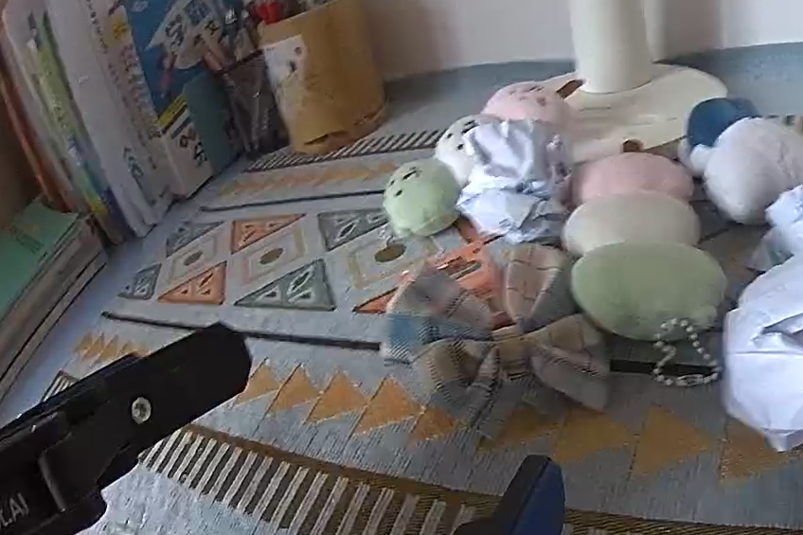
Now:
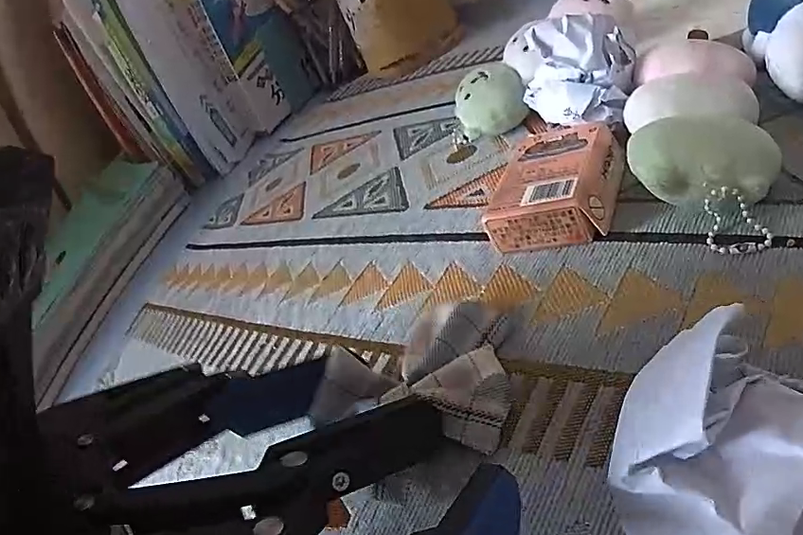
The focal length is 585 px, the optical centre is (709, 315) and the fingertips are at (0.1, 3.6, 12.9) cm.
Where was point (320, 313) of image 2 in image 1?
[248, 417]
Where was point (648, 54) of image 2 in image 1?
[587, 166]
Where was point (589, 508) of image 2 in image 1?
out of view
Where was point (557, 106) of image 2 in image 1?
[494, 216]
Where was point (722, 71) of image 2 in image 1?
[663, 190]
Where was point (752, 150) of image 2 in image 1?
[701, 280]
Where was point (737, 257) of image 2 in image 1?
[684, 389]
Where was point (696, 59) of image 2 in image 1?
[638, 177]
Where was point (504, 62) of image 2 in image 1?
[436, 158]
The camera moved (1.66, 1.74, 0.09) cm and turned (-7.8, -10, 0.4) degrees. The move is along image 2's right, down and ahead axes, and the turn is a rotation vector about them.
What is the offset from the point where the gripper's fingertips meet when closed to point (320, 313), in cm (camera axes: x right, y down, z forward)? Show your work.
In image 1: (248, 417)
Lens distortion: too large to triangulate
Estimated depth ≈ 22.1 cm
Right of the camera ≈ -17.5 cm
Down from the camera ≈ -0.1 cm
Offset = (right, down, depth) - fingertips = (-17.5, -0.1, 22.1) - (0.1, 3.6, 12.9) = (-17.6, -3.7, 9.2) cm
Between the fingers? no
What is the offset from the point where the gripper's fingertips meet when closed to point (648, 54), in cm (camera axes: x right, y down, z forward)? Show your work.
In image 1: (587, 166)
Lens distortion: large, but it mostly cancels out here
Corrected for the turn = (587, 166) rotated by (7.8, 10, -0.4) degrees = (687, 82)
Disparity in x = 687 - 648 = 39 px
Pixels from centre = 687 - 709 = -22 px
Depth = (focal length × move right - pixels from centre × move ahead) / disparity = (585 × 1.66 - (-22) × 0.09) / 39 = (971.1 - (-1.98)) / 39 = 973.08 / 39 = 25.0 cm
Right of the camera ≈ -2.8 cm
Down from the camera ≈ -12.0 cm
Offset = (right, down, depth) - fingertips = (-2.8, -12.0, 25.0) - (0.1, 3.6, 12.9) = (-2.9, -15.6, 12.1) cm
Between the fingers? no
